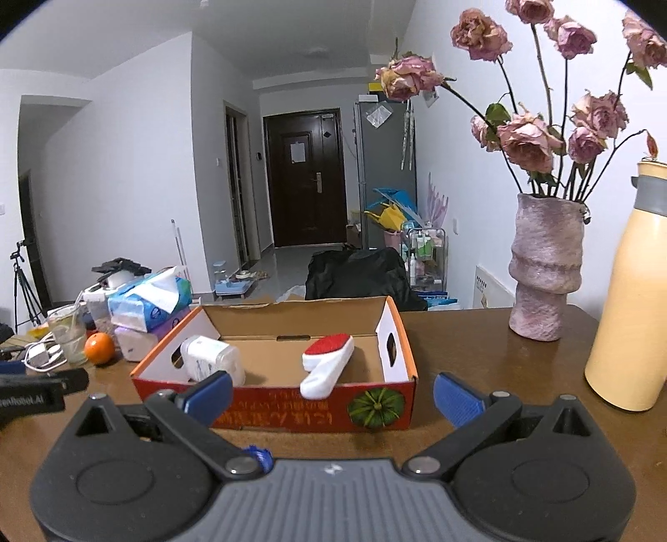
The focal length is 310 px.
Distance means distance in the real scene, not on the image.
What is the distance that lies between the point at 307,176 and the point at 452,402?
15.334 ft

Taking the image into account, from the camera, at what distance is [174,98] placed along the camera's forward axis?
2.077 meters

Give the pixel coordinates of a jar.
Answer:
(215,363)

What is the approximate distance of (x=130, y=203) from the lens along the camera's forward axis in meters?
2.422

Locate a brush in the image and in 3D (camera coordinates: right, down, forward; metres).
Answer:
(327, 363), at (-0.007, 0.064, 0.314)

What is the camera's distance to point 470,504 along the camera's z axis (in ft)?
0.138

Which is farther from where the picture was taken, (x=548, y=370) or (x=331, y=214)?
(x=331, y=214)

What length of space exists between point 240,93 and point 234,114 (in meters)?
0.399

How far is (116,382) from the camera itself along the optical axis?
0.406 meters

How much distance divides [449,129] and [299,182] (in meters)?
3.179

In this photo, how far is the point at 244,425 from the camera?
316mm

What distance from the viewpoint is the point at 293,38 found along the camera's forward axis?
8.013 feet

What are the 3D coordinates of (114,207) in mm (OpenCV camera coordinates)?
(-2210, -940, 2432)

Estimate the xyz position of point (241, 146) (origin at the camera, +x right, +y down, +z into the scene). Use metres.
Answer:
(-1.226, -2.021, 3.588)

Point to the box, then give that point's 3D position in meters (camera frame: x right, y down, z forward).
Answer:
[292, 407], at (-0.043, 0.107, 0.300)

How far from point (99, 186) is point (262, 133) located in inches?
102.56

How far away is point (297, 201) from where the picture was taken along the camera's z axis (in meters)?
4.512

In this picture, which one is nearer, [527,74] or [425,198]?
[527,74]

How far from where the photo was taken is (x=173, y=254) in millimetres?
2609

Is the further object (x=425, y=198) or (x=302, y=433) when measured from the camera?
(x=425, y=198)
